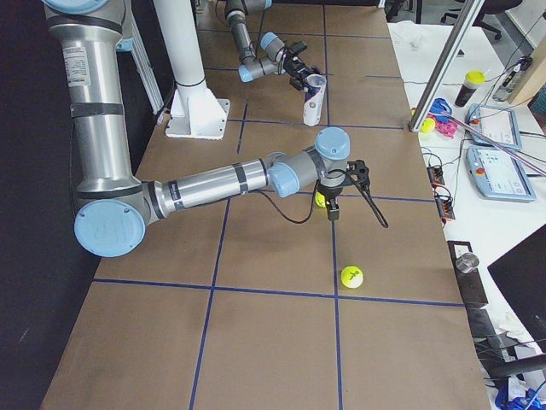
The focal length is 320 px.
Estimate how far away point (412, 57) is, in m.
1.97
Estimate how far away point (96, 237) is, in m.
0.58
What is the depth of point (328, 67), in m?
1.73
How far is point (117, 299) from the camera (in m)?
1.00
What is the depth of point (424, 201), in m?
1.22
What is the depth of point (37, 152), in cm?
84.5
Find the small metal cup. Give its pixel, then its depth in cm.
(466, 263), 107.4 cm
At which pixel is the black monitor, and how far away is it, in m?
(521, 272), 0.878 m
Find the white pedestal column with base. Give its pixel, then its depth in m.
(195, 113), 1.372 m
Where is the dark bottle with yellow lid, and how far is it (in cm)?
(473, 79), 156.0 cm
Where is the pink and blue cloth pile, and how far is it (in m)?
(441, 110), 1.649 m
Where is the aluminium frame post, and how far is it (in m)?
(468, 14), 1.020 m
